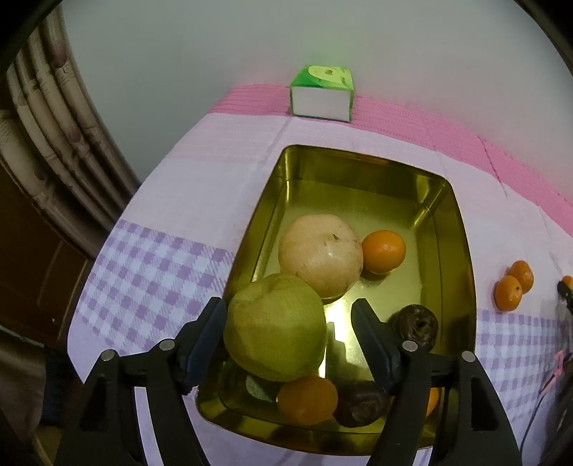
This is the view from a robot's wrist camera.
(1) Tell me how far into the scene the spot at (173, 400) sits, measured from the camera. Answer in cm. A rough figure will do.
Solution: roughly 5 centimetres
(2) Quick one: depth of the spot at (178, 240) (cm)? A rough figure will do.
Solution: roughly 21 centimetres
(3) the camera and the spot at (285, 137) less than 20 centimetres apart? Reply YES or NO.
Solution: NO
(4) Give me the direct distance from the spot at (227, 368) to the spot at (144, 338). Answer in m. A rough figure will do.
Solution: roughly 0.09 metres
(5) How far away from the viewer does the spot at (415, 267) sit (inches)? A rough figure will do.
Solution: roughly 7 inches
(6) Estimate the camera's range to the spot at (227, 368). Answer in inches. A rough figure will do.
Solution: roughly 6 inches
